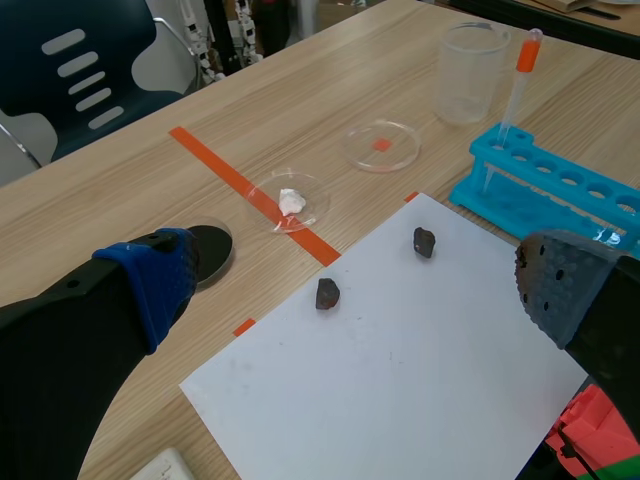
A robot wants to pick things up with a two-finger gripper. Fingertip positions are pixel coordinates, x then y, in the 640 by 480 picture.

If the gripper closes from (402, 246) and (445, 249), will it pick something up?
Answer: Yes

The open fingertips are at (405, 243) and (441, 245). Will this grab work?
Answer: Yes

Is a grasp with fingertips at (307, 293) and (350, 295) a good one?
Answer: Yes

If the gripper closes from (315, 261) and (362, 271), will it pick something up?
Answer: No

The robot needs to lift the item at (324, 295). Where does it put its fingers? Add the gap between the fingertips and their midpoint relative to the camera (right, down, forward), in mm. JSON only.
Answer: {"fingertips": [[306, 295], [350, 300]], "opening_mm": 39, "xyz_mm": [4, 44, 341]}

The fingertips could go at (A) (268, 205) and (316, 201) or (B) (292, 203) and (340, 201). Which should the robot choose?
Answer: A

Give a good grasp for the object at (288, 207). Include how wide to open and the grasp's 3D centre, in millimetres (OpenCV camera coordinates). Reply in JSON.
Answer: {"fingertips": [[271, 206], [314, 204]], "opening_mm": 46, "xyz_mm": [-32, -44, 418]}

